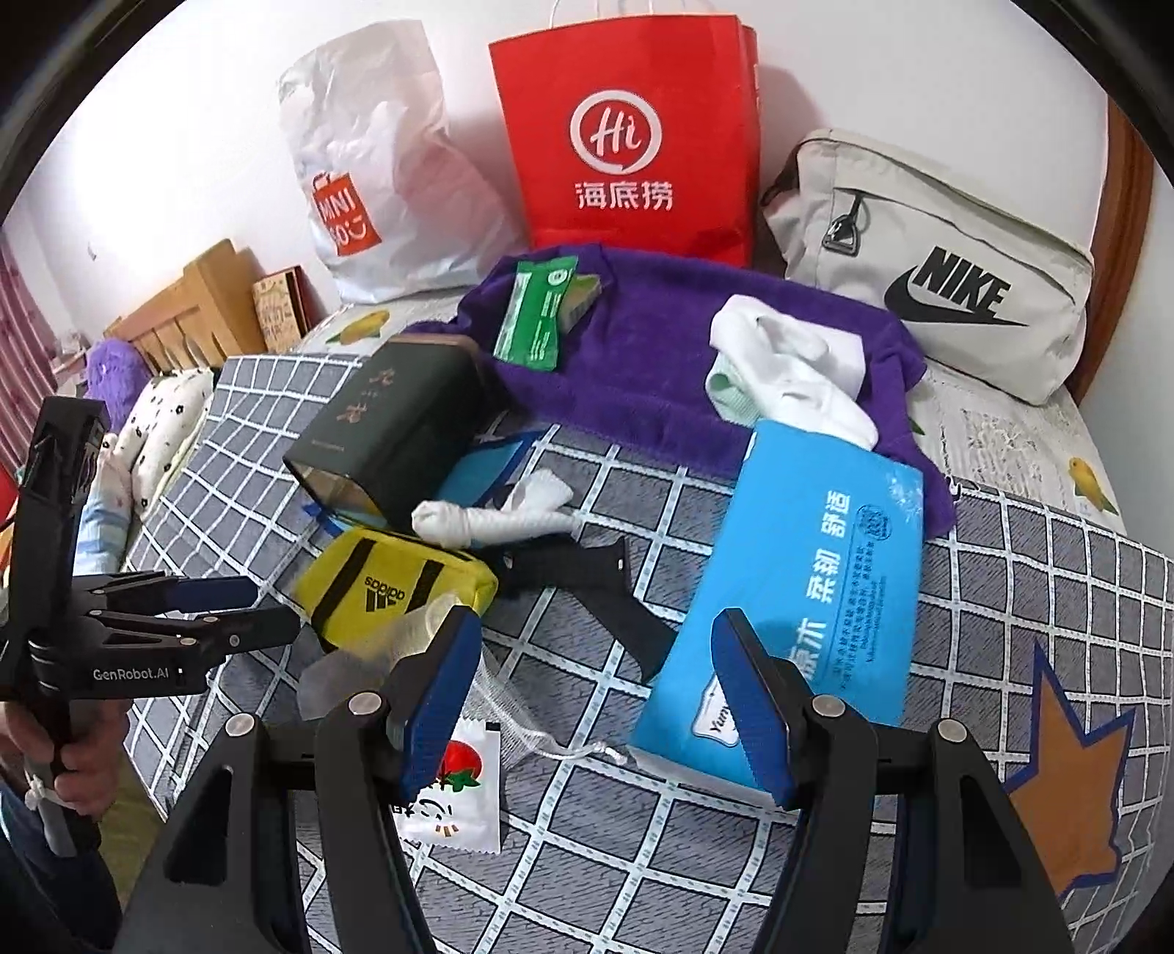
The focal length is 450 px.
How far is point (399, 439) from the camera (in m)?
0.222
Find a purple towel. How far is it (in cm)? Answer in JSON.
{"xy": [633, 365], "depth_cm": 31.3}
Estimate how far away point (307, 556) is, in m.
0.246
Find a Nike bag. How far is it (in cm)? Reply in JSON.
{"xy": [866, 220], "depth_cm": 27.4}
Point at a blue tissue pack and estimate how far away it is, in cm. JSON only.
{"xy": [817, 551], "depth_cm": 15.1}
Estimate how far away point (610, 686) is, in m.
0.188
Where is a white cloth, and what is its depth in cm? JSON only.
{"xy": [532, 514], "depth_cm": 22.1}
